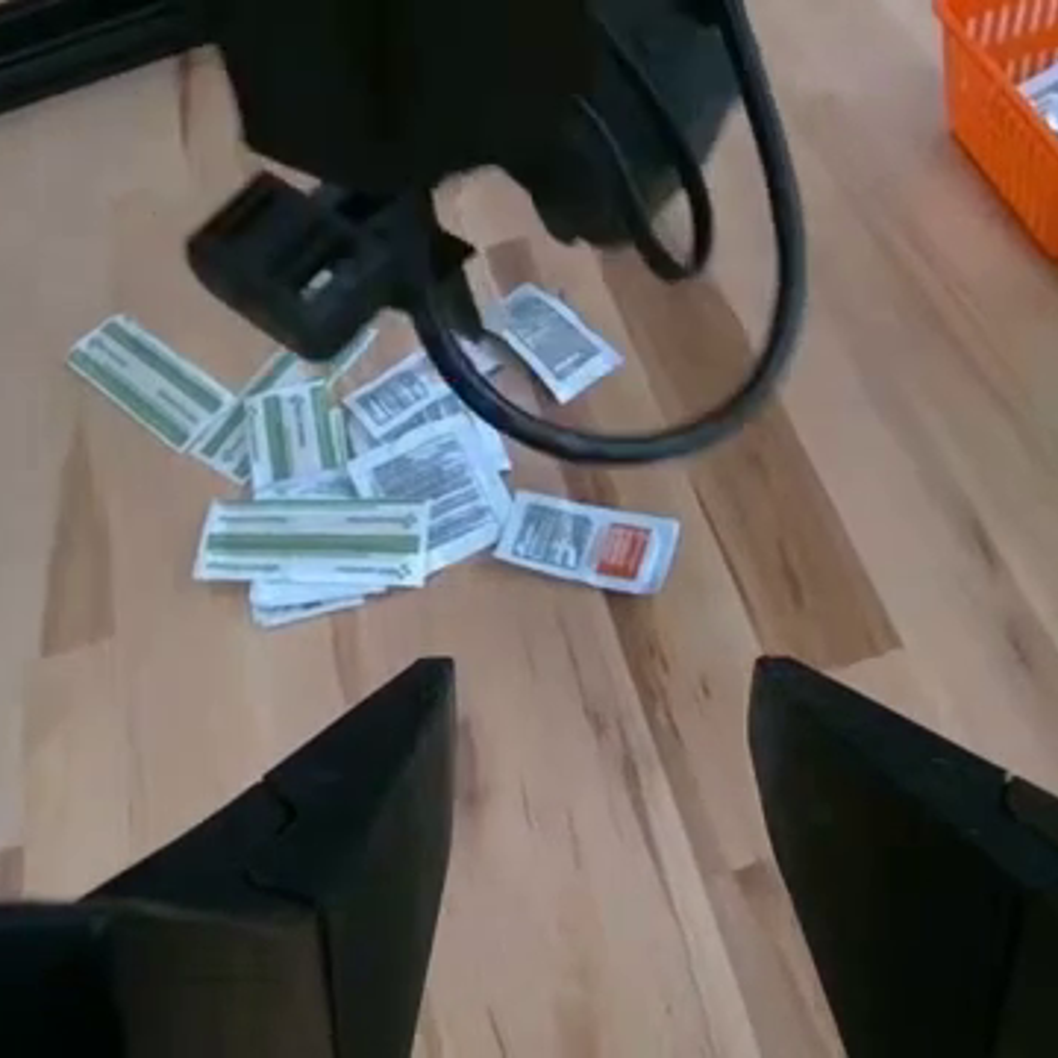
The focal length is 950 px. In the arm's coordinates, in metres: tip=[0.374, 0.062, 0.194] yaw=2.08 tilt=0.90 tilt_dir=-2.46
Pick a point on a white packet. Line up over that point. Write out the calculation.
White packet: at (577, 542)
Where the gripper would land: (709, 925)
Gap right in the image ≈ -0.035 m
Gap up in the image ≈ 0.131 m
Image right, in the arm's axes = (cos(yaw), sin(yaw)) = (cos(2.08), sin(2.08)) = (-0.487, 0.873)
Image up, in the arm's axes = (-sin(yaw), cos(yaw)) = (-0.873, -0.487)
Move = gap right × image right + gap up × image up = -0.035 × (-0.487, 0.873) + 0.131 × (-0.873, -0.487) = (-0.097, -0.094) m
New position = tip + move = (0.374, 0.062) + (-0.097, -0.094) = (0.277, -0.032) m
Distance to move = √((-0.097)² + (-0.094)²) = 0.135 m
Lined up before the move (within 0.02 m)? 0.135 ≥ 0.02, so no
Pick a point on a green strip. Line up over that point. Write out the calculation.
Green strip: at (113, 333)
Where the gripper would land: (709, 925)
Gap right in the image ≈ -0.247 m
Gap up in the image ≈ 0.259 m
Image right, in the arm's axes = (cos(yaw), sin(yaw)) = (cos(2.08), sin(2.08)) = (-0.487, 0.873)
Image up, in the arm's axes = (-sin(yaw), cos(yaw)) = (-0.873, -0.487)
Move = gap right × image right + gap up × image up = -0.247 × (-0.487, 0.873) + 0.259 × (-0.873, -0.487) = (-0.106, -0.342) m
New position = tip + move = (0.374, 0.062) + (-0.106, -0.342) = (0.268, -0.280) m
Distance to move = √((-0.106)² + (-0.342)²) = 0.358 m
Lined up before the move (within 0.02 m)? 0.358 ≥ 0.02, so no
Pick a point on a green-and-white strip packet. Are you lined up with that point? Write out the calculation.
Green-and-white strip packet: at (304, 542)
Where the gripper would land: (709, 925)
Gap right in the image ≈ -0.138 m
Gap up in the image ≈ 0.138 m
Image right, in the arm's axes = (cos(yaw), sin(yaw)) = (cos(2.08), sin(2.08)) = (-0.487, 0.873)
Image up, in the arm's axes = (-sin(yaw), cos(yaw)) = (-0.873, -0.487)
Move = gap right × image right + gap up × image up = -0.138 × (-0.487, 0.873) + 0.138 × (-0.873, -0.487) = (-0.053, -0.188) m
New position = tip + move = (0.374, 0.062) + (-0.053, -0.188) = (0.321, -0.126) m
Distance to move = √((-0.053)² + (-0.188)²) = 0.195 m
Lined up (within 0.02 m)? 0.195 ≥ 0.02, so no
